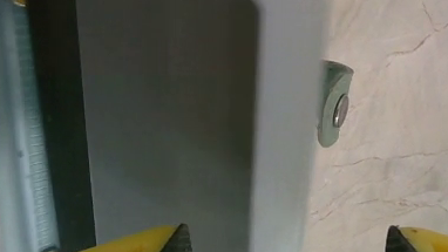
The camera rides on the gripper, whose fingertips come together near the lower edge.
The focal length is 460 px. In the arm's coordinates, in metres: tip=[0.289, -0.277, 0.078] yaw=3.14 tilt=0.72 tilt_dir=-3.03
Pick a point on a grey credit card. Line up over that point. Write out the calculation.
Grey credit card: pixel (169, 104)
Going straight down, the gripper lands at: (152, 140)
Offset right in the image ≈ -0.007 m, ignoring height (the point only appears right of the landing spot because of the viewpoint)
Offset up in the image ≈ 0.024 m
Image right, in the arm's axes = (cos(yaw), sin(yaw)) = (cos(3.14), sin(3.14)) = (-1.000, 0.002)
Image up, in the arm's axes = (-sin(yaw), cos(yaw)) = (-0.002, -1.000)
Move = offset right · image right + offset up · image up = -0.007 · (-1.000, 0.002) + 0.024 · (-0.002, -1.000) = (0.007, -0.024) m
Goal = tip + move = (0.289, -0.277) + (0.007, -0.024) = (0.296, -0.301) m
Length of the move = √(0.007² + (-0.024)²) = 0.025 m
Lined up before the move (within 0.02 m)? 0.025 ≥ 0.02, so no
